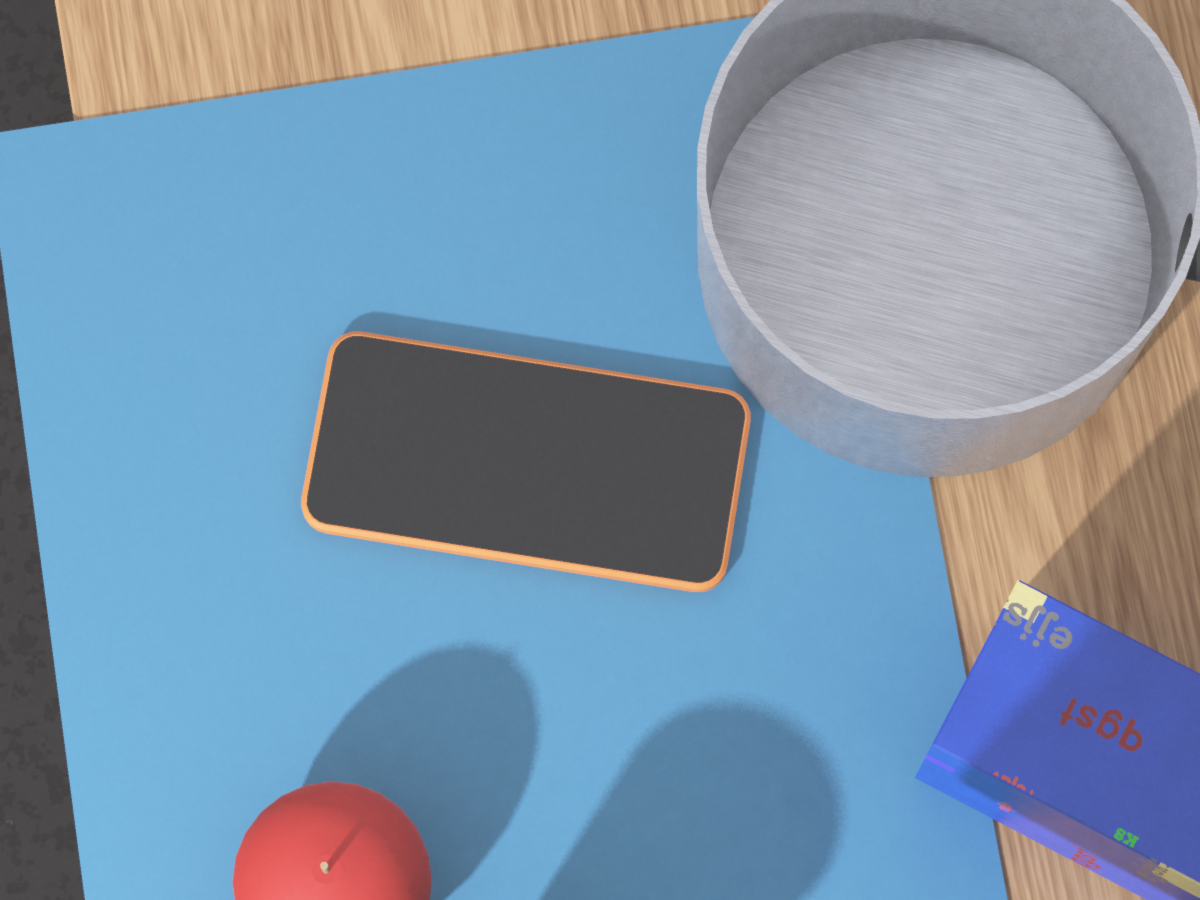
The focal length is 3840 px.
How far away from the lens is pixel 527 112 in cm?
138.5

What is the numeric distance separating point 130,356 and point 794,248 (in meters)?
0.239

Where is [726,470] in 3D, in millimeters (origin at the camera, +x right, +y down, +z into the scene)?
(44, 7, 1346)

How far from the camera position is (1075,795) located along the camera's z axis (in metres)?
1.255

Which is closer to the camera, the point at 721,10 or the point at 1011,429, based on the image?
the point at 1011,429

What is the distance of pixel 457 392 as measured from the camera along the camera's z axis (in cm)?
135.2

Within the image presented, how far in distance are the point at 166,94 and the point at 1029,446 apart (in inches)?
13.21

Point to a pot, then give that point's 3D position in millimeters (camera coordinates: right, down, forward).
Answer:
(943,220), at (123, -82, 1371)

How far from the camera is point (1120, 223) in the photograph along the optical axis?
4.498 feet

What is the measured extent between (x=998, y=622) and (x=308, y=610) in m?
0.245

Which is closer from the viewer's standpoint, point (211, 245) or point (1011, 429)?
point (1011, 429)

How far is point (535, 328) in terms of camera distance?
4.483 feet

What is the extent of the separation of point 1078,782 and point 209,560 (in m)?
0.315

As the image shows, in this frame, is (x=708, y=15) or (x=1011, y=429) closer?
(x=1011, y=429)

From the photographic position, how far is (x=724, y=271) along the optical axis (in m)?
1.272

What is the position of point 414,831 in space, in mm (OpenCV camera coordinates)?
(-62, 127, 1284)

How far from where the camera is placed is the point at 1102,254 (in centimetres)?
136.8

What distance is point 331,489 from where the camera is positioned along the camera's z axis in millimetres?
1344
